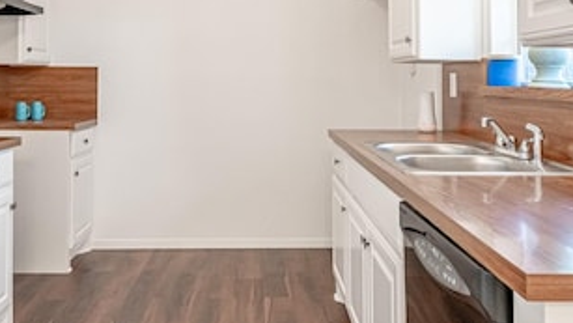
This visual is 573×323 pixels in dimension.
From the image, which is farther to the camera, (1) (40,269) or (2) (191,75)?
(2) (191,75)

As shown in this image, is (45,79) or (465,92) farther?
(45,79)

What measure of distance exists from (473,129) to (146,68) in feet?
7.25

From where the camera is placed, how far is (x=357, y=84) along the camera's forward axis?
410cm

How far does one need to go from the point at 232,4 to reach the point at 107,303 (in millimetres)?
2153

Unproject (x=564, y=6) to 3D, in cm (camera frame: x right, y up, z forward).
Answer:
(61, 35, 136)

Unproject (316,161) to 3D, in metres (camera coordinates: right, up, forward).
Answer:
(0.19, 0.01, 4.13)

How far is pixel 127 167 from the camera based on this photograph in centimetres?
400

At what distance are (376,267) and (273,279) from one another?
62.6 inches

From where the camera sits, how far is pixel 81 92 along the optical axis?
12.8ft

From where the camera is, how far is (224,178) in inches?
161

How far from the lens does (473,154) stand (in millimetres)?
2344

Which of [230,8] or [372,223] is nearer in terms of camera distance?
[372,223]

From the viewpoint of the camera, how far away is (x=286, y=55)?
159 inches

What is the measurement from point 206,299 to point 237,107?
145 centimetres

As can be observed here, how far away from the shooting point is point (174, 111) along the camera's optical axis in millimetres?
4010

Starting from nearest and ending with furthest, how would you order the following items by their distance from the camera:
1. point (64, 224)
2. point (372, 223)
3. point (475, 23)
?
point (372, 223)
point (475, 23)
point (64, 224)

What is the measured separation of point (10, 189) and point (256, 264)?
173 cm

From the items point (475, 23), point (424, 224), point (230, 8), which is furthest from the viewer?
point (230, 8)

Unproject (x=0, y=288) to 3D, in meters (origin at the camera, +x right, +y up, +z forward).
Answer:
(-1.26, -0.56, 2.46)

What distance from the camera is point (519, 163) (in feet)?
6.77

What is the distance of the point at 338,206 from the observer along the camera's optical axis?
2.99 meters

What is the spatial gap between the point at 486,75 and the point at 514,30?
0.22 m
